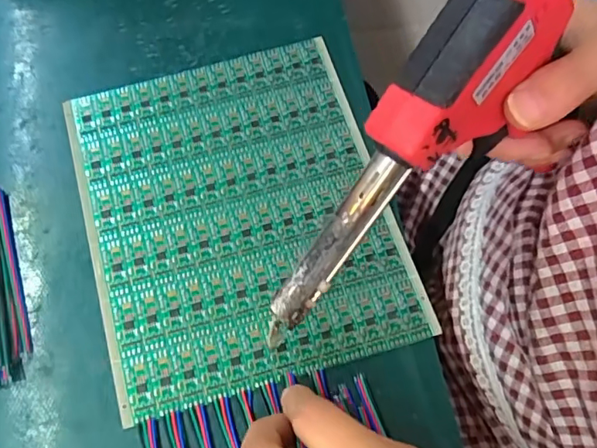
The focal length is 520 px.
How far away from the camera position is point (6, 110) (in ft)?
0.992

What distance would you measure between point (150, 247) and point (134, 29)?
151 mm

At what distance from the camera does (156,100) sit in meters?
0.311

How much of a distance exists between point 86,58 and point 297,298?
0.217m

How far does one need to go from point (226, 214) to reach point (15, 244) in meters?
0.116

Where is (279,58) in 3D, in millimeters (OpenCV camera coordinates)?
(-13, -103, 326)

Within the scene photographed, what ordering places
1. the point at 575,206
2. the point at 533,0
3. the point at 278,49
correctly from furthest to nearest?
the point at 278,49, the point at 575,206, the point at 533,0

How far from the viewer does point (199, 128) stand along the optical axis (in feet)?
1.006

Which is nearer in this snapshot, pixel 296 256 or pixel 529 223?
pixel 296 256

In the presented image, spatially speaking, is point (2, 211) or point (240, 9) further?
point (240, 9)

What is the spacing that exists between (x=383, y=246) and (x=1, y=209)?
0.697ft

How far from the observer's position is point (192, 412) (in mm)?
246

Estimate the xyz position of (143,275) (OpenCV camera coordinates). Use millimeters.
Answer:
(-83, 28, 269)

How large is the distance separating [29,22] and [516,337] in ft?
1.196

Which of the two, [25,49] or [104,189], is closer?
[104,189]

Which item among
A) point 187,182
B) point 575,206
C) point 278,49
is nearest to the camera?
point 575,206

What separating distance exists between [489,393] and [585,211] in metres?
0.140

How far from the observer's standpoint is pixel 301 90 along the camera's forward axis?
0.321 meters

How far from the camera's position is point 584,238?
264mm

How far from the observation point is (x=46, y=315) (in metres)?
0.259

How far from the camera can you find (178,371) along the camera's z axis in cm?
25.2

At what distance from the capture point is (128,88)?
1.024ft

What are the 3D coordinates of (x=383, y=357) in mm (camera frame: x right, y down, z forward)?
(42, 68, 265)
